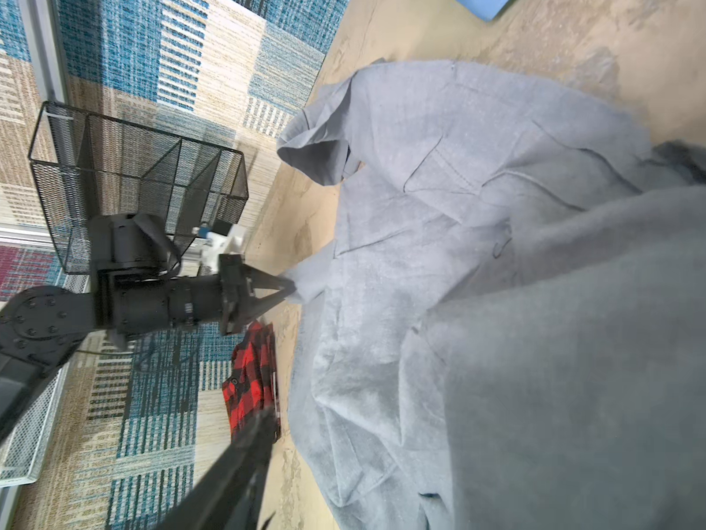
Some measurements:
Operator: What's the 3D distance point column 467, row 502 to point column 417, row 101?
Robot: 25.3 cm
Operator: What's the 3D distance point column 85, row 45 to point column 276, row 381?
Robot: 60.8 cm
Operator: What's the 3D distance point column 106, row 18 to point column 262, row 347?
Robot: 55.9 cm
